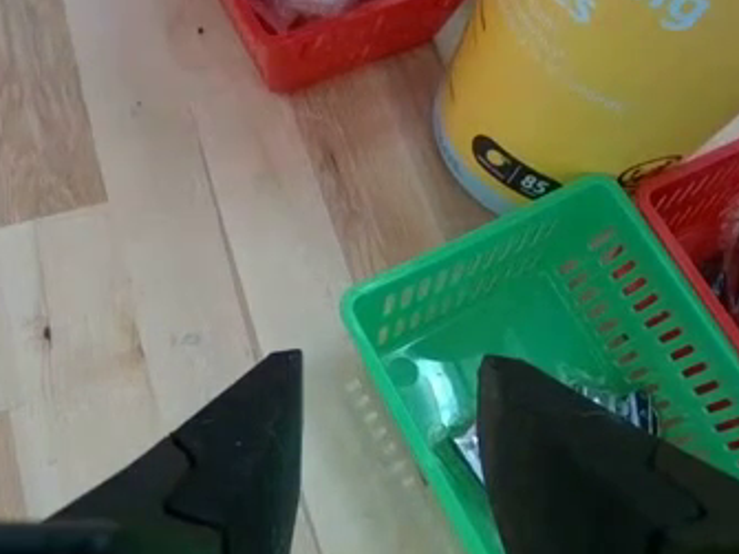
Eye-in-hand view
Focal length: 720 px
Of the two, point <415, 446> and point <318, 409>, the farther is point <318, 409>.
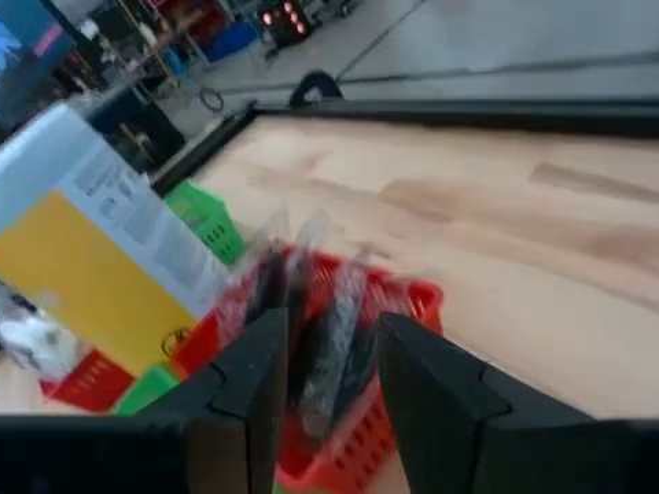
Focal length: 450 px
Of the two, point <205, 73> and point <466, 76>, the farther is point <205, 73>.
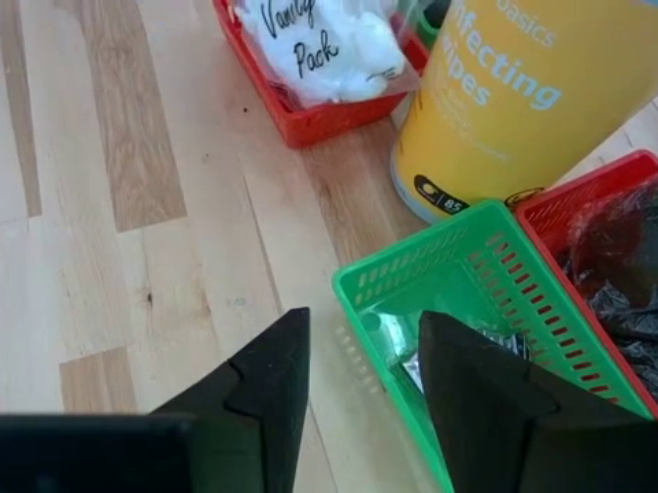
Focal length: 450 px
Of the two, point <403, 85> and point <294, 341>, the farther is point <403, 85>.
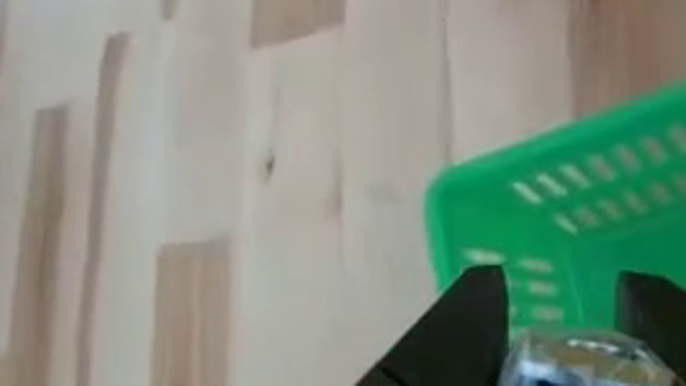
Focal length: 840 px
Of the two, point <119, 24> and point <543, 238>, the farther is point <119, 24>.
